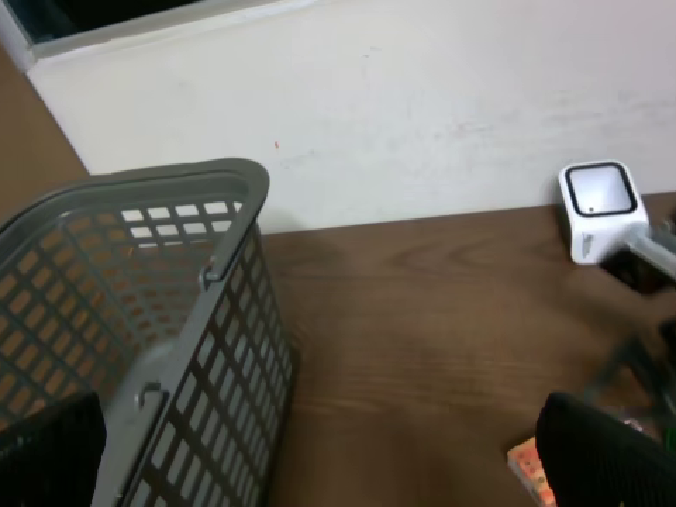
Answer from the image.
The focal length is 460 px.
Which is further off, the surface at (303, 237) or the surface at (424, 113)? The surface at (303, 237)
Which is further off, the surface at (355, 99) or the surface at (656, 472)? The surface at (355, 99)
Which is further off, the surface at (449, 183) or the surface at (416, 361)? The surface at (449, 183)
